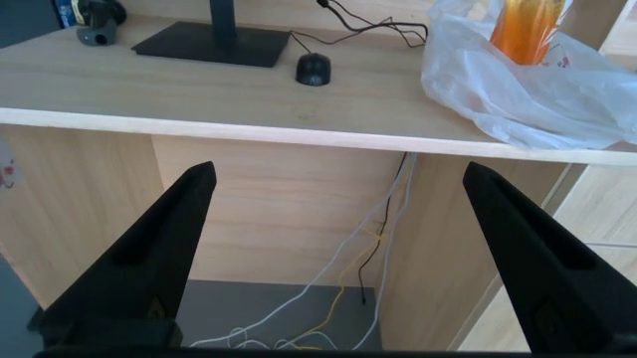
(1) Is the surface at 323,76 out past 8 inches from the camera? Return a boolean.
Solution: True
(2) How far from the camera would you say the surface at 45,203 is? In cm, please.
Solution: Around 56.3 centimetres
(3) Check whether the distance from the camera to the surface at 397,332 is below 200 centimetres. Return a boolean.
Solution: True
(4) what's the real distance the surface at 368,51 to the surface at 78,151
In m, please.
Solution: Around 0.599 metres
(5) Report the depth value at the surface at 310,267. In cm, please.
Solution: Around 122.6 centimetres
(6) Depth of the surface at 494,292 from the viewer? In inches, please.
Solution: Around 21.7 inches
